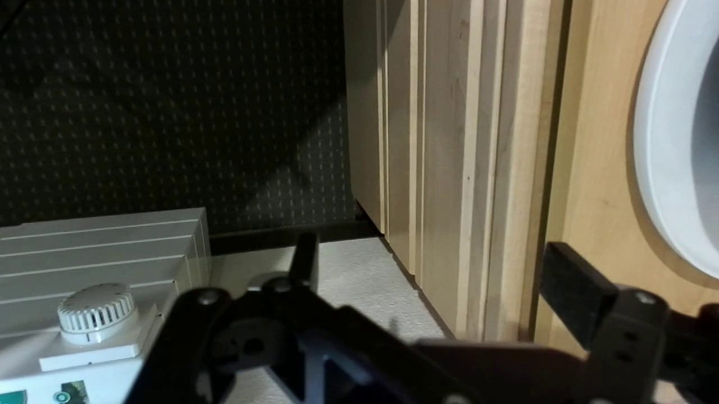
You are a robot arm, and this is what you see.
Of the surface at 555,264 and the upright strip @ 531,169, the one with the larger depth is the upright strip @ 531,169.
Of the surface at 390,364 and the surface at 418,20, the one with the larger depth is the surface at 418,20.
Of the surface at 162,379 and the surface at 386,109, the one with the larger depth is the surface at 386,109.
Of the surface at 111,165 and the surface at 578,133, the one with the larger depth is the surface at 111,165.
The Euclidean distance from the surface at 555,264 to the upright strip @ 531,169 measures 15.2 cm.
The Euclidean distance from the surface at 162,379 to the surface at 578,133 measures 25.1 cm.
